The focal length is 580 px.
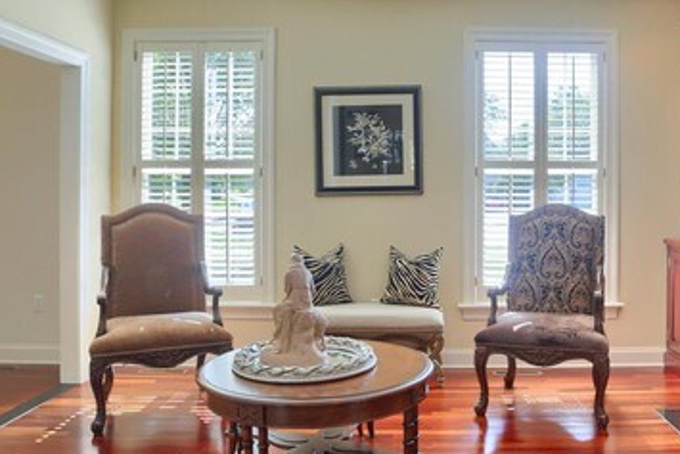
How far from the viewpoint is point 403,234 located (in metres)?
4.20

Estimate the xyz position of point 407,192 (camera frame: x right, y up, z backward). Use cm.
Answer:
(50, 25, -418)

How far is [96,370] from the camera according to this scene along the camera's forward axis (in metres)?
3.29

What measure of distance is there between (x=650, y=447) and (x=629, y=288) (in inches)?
61.0

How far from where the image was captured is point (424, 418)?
10.6ft

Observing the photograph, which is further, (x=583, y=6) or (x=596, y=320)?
(x=583, y=6)

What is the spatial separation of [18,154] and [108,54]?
0.95m

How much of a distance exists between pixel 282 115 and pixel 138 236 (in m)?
1.29

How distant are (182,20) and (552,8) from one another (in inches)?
107

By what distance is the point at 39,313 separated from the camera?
460cm

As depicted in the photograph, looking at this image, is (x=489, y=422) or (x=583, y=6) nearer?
(x=489, y=422)

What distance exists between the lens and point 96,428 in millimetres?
3265

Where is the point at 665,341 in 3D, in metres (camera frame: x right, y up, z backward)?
(2.38, -0.84, -3.97)

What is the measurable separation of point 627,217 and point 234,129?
2.94 m

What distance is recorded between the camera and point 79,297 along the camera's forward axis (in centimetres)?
414

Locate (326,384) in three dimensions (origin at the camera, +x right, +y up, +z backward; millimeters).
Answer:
(-37, -594, -2282)

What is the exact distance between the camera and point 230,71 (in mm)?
4347

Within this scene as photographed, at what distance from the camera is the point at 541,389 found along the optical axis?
3.60 metres

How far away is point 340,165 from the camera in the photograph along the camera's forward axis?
13.9ft

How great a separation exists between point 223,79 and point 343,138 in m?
0.99

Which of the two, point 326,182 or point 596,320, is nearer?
point 596,320
